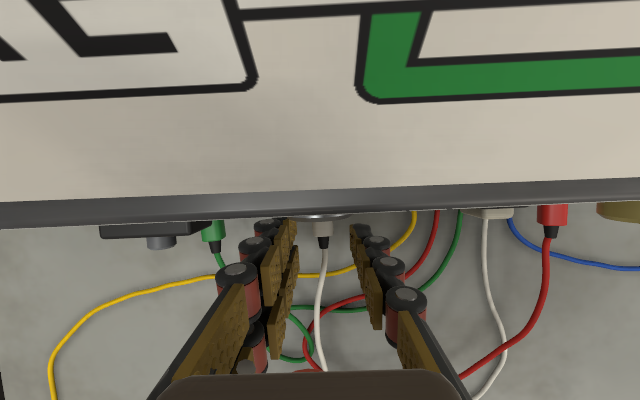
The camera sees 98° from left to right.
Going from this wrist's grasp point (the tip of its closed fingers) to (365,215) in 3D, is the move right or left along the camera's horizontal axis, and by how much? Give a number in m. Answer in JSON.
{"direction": "right", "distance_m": 0.036}

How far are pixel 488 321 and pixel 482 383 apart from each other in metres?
0.057

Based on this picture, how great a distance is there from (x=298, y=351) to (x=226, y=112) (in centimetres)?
25.2

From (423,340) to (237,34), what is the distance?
8.9cm

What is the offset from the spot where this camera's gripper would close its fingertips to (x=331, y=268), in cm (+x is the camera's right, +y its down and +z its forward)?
(0.8, 2.8, 7.3)

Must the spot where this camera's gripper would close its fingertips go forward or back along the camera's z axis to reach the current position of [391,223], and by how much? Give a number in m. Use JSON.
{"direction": "forward", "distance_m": 0.068}

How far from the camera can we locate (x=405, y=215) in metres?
0.234

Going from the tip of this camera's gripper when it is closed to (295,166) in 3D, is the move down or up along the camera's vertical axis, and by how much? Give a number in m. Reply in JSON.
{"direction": "up", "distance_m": 0.037}

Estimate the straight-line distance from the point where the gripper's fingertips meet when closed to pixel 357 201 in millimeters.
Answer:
98

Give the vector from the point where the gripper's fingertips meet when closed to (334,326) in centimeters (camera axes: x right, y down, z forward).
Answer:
(1.1, 8.0, 7.8)

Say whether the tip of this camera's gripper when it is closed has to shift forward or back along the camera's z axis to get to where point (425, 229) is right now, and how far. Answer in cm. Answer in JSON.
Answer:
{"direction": "forward", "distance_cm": 6.8}

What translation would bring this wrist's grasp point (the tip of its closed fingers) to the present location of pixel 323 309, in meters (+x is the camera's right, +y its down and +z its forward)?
(0.001, 0.060, 0.065)

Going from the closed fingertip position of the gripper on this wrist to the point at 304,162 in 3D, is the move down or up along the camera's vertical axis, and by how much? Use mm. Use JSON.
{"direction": "up", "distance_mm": 38}

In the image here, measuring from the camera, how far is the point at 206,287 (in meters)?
0.243

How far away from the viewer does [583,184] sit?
0.234 feet

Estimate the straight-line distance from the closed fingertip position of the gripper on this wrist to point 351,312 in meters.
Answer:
0.099

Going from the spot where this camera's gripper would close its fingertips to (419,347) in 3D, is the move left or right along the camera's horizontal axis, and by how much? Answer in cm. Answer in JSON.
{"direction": "right", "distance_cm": 2.7}

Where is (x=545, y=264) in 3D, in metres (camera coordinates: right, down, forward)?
(0.153, 0.044, 0.189)

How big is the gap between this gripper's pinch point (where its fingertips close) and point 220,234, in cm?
6.9

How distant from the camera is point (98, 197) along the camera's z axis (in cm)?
6.8
